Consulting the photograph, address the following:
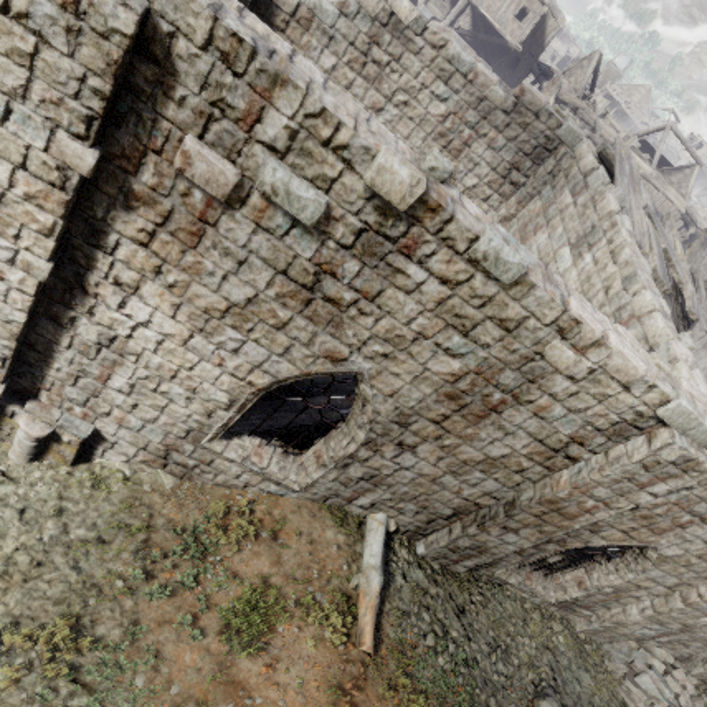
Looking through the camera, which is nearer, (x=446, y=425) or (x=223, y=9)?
(x=223, y=9)

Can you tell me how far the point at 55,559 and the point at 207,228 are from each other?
6239mm

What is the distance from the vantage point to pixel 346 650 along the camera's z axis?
8424 mm

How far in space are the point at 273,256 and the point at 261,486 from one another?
5.14m

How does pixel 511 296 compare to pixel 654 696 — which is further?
pixel 654 696

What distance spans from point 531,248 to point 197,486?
10.4 meters

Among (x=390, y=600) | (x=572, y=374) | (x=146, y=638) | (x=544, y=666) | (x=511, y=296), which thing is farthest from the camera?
(x=544, y=666)

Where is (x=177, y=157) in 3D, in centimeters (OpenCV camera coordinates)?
(-193, -211, 609)

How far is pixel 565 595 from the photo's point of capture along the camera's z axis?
40.5 feet

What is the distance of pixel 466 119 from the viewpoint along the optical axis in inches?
586

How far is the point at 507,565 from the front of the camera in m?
11.7

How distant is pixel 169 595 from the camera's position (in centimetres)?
839

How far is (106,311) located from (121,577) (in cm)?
450

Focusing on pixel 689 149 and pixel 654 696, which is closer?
pixel 654 696

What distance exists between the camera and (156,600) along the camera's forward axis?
8460 millimetres

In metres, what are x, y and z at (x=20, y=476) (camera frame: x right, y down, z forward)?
(-6.12, 2.30, 9.59)

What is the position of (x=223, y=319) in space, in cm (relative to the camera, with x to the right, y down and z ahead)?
(-182, -44, 752)

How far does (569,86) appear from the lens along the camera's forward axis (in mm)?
46954

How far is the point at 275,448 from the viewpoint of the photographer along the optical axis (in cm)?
992

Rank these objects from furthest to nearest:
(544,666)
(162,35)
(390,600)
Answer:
(544,666), (390,600), (162,35)

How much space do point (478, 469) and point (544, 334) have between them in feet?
10.5

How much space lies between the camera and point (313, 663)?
8.03 metres

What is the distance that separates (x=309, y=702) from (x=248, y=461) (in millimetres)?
4122
